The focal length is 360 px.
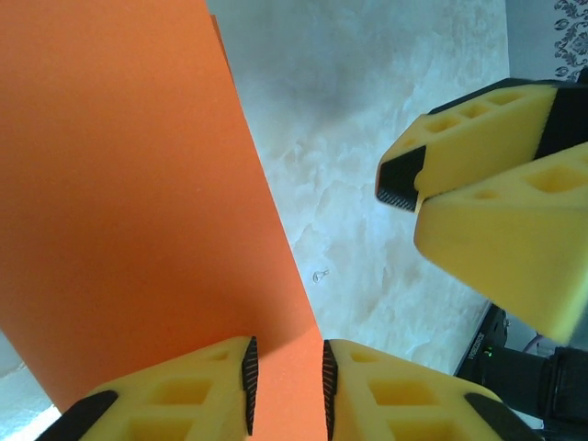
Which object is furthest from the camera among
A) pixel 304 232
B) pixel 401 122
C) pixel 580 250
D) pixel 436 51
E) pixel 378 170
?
pixel 436 51

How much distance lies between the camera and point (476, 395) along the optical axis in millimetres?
63

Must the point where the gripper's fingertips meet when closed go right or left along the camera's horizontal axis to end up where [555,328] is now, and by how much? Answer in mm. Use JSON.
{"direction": "right", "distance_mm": 57}

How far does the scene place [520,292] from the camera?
80 millimetres

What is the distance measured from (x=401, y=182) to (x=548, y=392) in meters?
0.354

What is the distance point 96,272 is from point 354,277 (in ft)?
0.577

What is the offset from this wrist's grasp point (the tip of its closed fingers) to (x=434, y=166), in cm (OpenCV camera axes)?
(4.8, -5.3, 2.7)

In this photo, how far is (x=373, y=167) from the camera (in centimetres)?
23.9

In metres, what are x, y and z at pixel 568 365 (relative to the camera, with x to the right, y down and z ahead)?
(0.270, 0.136, 0.344)

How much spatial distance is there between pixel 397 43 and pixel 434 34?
6.8cm

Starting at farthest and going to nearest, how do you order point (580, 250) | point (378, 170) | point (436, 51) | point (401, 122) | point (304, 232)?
point (436, 51), point (401, 122), point (304, 232), point (378, 170), point (580, 250)

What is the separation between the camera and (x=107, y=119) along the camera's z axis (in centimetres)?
7.4

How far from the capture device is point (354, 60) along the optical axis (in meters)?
0.218

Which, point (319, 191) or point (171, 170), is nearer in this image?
point (171, 170)

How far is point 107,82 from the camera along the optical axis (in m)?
0.072

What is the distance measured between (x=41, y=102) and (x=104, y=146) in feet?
0.043

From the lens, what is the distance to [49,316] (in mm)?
76

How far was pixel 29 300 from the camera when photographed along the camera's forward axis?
7.4cm

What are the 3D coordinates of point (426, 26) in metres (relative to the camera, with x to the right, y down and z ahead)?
(0.111, -0.158, 0.286)

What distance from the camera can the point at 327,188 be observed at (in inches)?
8.09

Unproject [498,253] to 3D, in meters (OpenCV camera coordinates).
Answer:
(0.047, 0.007, 0.080)

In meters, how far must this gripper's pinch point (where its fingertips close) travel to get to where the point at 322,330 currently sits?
0.121

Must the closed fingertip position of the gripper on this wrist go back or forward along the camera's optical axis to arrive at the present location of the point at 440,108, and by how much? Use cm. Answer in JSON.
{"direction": "forward", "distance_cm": 4.1}

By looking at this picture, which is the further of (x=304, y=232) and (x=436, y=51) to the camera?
(x=436, y=51)

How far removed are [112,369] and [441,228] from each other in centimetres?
8.4

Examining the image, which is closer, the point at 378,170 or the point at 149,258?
the point at 149,258
